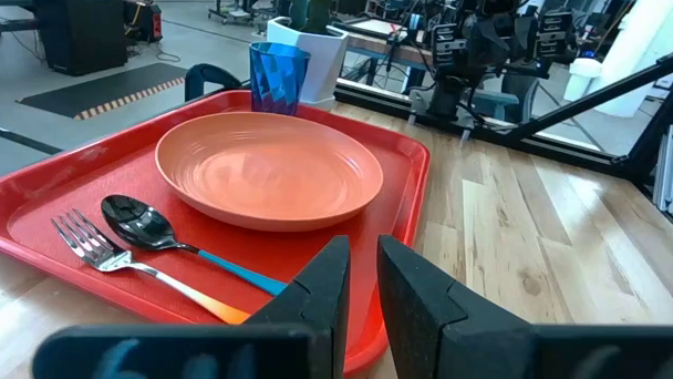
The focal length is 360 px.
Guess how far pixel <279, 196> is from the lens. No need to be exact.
Approximately 39 centimeters.
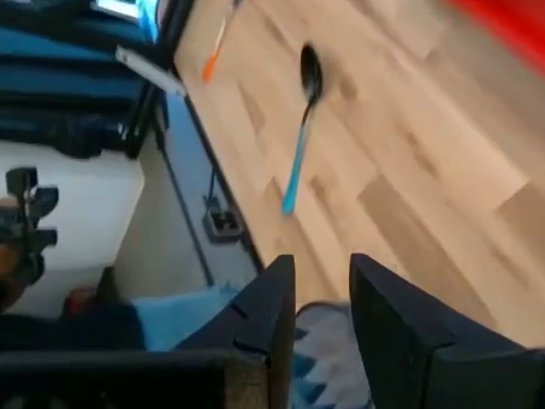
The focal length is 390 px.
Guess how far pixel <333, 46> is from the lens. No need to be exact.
Approximately 44 centimeters.
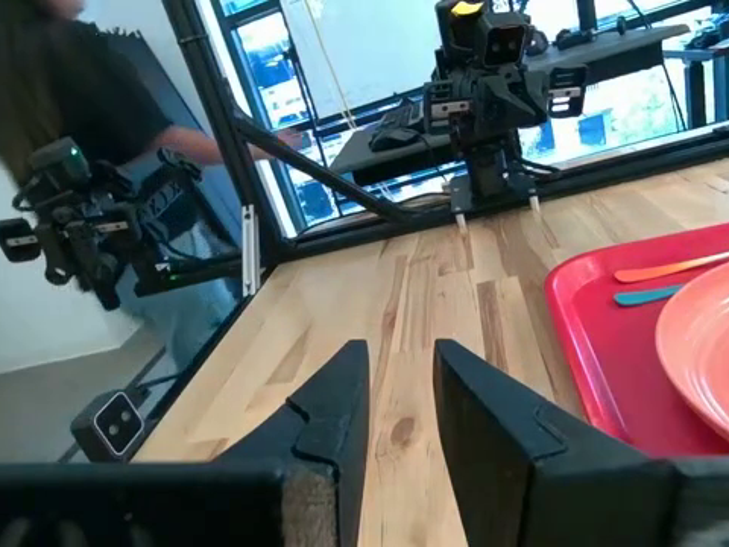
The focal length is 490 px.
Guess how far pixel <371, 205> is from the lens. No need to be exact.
Approximately 78 centimeters.
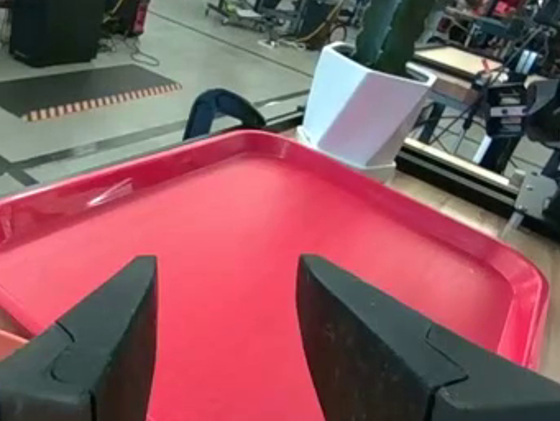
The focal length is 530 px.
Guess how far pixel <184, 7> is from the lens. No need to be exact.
Approximately 519 centimeters.
